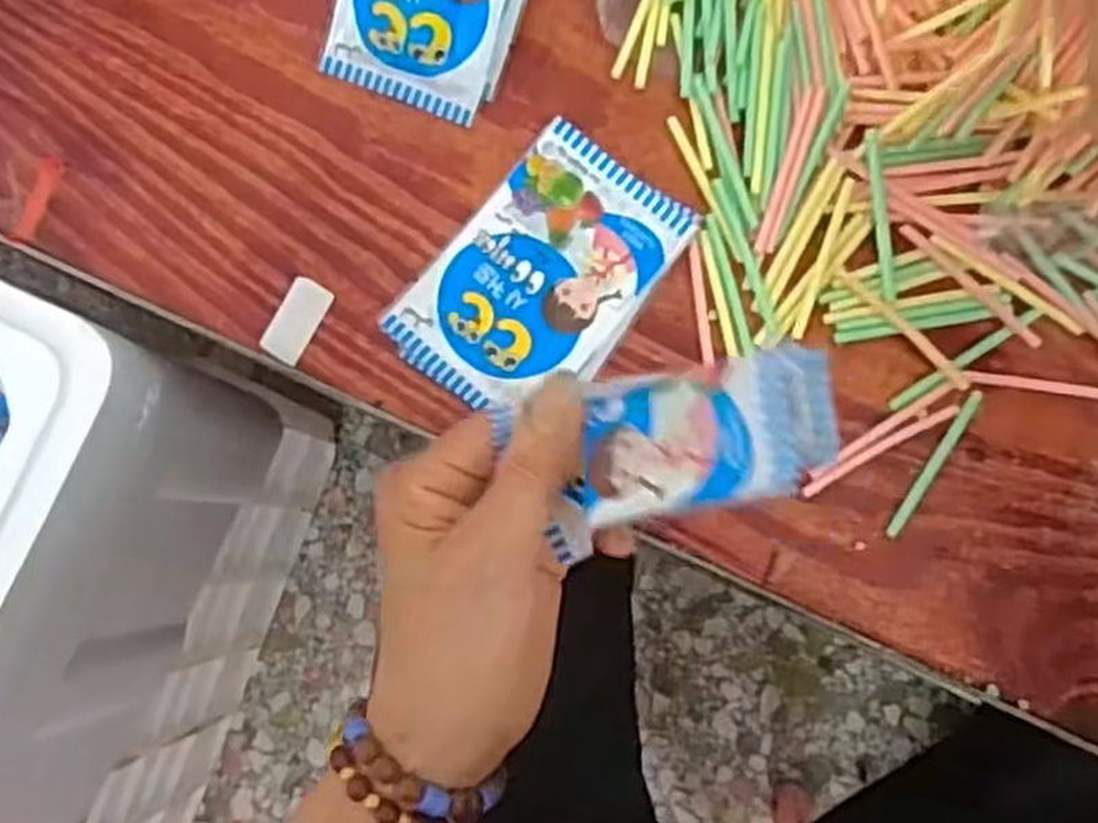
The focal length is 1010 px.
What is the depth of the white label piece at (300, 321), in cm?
39.1
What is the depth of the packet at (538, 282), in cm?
37.8
